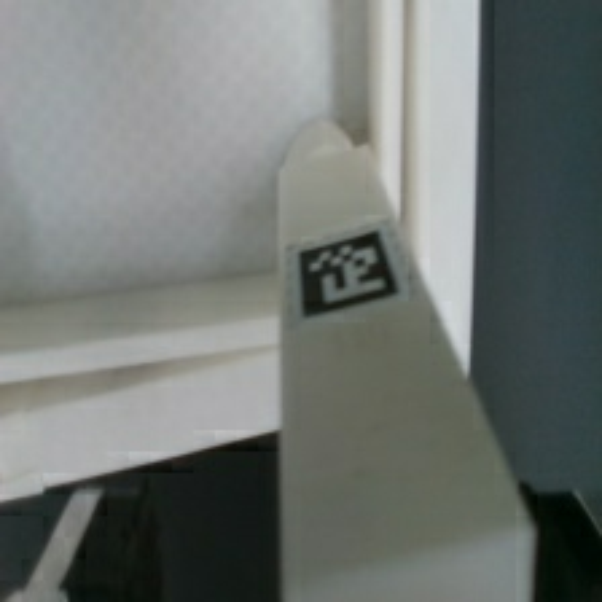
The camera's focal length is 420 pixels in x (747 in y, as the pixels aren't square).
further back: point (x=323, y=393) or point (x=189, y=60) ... Point (x=189, y=60).
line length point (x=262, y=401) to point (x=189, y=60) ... 7.7 centimetres.
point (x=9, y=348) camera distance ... 16.2 centimetres.
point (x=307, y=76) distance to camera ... 16.3 centimetres.
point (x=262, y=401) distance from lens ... 16.4 centimetres.
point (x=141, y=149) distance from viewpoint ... 16.4 centimetres.
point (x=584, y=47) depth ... 17.0 centimetres.
